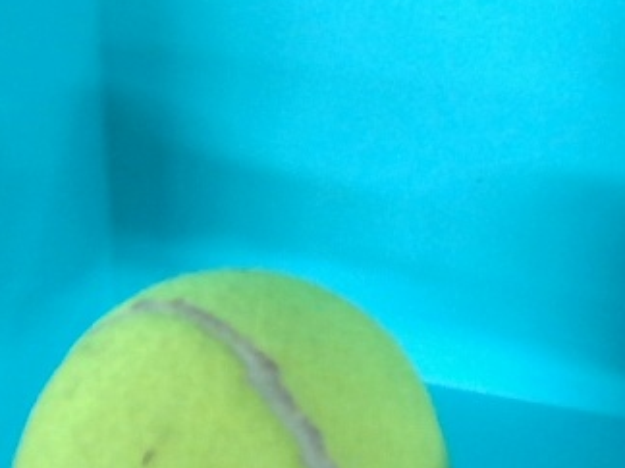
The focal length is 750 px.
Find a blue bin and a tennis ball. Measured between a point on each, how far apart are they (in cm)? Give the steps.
Blue bin: at (487, 16), depth ≈ 22.2 cm
Tennis ball: at (230, 459), depth ≈ 9.3 cm
Offset across the image ≈ 10.3 cm
Depth offset = 22.2 - 9.3 = 12.9 cm
Distance = √(offset across the image² + depth offset²) = √(10.3² + 12.9²) = 16.5 cm
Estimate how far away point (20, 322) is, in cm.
23.0
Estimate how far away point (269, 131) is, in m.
0.253
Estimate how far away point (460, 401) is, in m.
0.278
